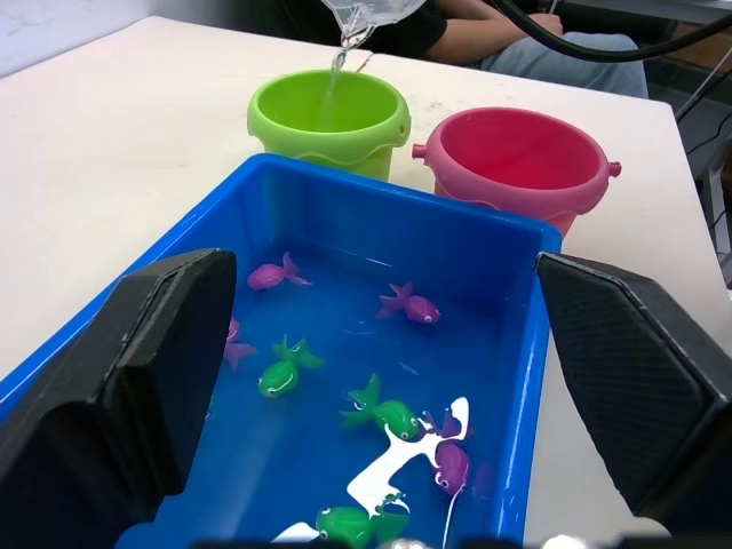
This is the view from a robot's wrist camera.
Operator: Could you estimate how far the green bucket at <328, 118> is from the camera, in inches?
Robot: approx. 15.0 in
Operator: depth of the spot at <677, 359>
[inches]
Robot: approx. 2.4 in
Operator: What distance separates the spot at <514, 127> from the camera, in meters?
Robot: approx. 0.346 m
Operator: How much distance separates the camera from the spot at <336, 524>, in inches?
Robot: approx. 7.7 in
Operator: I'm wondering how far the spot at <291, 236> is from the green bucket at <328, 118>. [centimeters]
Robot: approx. 12.2 cm
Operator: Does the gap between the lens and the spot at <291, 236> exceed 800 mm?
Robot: nope
